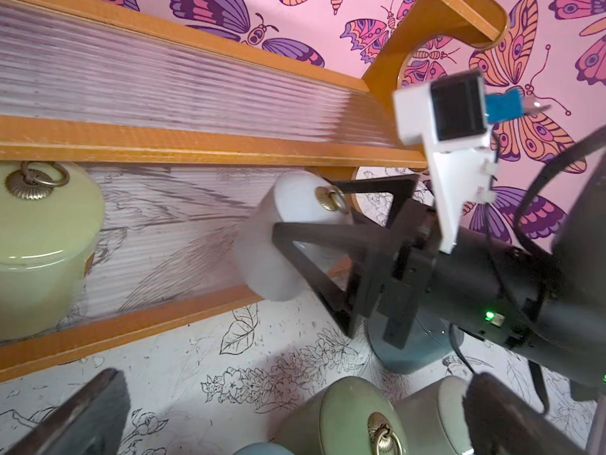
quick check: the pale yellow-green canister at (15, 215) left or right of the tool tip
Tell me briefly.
It's left for the pale yellow-green canister at (15, 215).
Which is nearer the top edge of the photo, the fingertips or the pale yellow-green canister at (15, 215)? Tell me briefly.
The pale yellow-green canister at (15, 215) is nearer the top of the photo than the fingertips.
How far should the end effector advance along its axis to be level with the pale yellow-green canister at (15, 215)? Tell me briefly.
The pale yellow-green canister at (15, 215) is 9.5 cm ahead.
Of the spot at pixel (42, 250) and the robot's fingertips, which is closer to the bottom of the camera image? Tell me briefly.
The robot's fingertips are closer to the bottom edge than the spot at pixel (42, 250).
